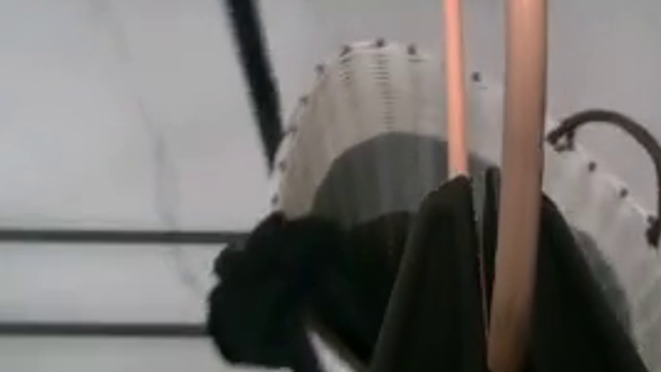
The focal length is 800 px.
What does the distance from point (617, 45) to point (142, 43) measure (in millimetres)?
784

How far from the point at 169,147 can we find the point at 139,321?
0.276m

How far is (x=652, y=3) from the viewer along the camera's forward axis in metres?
1.341

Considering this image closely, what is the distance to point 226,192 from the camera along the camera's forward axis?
123.5 cm

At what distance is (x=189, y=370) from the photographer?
1.120 metres

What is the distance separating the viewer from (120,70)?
133.5 centimetres

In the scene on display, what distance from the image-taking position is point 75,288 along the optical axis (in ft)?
3.866

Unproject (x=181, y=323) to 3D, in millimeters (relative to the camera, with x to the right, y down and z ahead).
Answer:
(-206, 194, 1146)

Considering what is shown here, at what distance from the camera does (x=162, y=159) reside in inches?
49.75

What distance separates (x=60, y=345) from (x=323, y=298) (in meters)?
0.628

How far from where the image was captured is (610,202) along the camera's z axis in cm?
74.6

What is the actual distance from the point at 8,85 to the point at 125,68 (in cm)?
18.2

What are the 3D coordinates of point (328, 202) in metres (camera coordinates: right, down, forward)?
(-0.001, 0.019, 0.899)

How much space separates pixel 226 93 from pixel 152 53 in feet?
0.476

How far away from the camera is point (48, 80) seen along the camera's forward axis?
1334mm

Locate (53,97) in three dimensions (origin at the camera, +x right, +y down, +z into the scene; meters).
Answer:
(-0.433, -0.137, 1.320)

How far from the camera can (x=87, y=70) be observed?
4.388 feet
